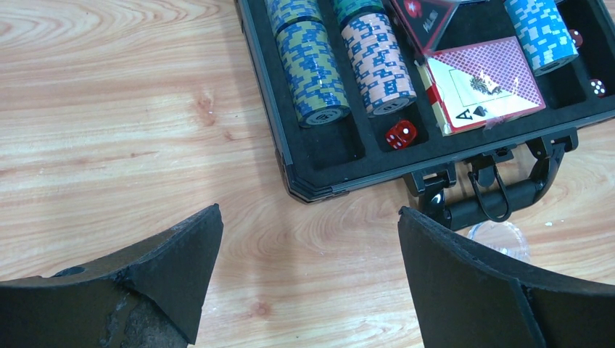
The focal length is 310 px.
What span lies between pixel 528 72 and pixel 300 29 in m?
0.186

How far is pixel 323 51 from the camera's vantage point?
0.218 metres

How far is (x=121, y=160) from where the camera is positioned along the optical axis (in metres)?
0.247

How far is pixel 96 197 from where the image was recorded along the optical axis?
23.8 centimetres

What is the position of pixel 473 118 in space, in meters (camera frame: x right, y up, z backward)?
(0.120, 0.044, -0.233)

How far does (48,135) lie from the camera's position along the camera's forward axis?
0.795 ft

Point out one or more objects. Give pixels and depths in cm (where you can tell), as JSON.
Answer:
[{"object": "small clear disc", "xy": [500, 235]}, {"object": "red die", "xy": [400, 134], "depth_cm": 23.6}]

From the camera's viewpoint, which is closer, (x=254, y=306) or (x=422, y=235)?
(x=422, y=235)

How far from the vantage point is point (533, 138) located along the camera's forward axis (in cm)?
24.9

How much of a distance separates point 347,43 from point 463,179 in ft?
0.524

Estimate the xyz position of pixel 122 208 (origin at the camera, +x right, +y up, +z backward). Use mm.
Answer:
(-146, -24, -240)

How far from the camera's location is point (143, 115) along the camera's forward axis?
0.842ft

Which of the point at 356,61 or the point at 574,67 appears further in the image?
the point at 574,67

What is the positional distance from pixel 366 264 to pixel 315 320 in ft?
0.199

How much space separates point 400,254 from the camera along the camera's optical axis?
266mm

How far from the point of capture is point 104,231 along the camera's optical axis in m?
0.234

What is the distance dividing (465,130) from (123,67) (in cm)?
28.2

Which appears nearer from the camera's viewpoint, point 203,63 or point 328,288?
point 328,288
